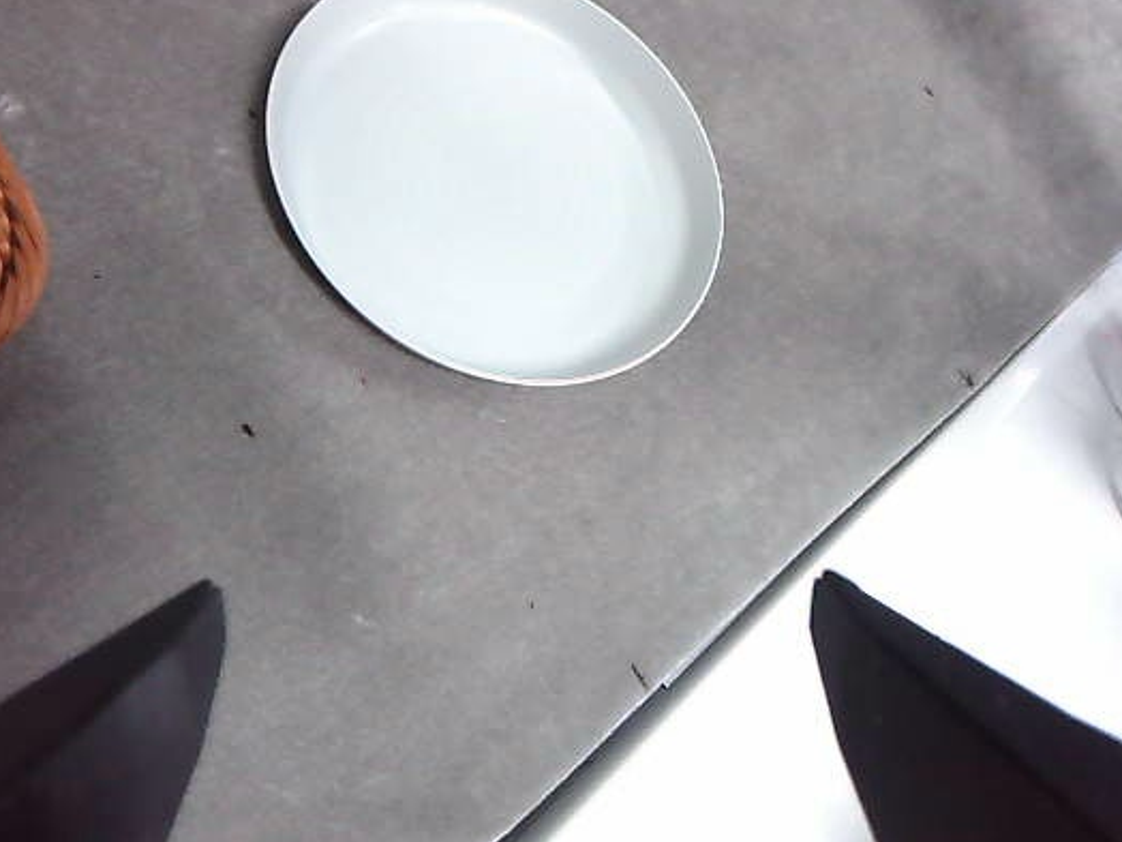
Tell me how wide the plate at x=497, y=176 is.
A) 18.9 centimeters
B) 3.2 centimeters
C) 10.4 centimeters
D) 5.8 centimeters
A
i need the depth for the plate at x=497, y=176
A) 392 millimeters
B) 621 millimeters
A
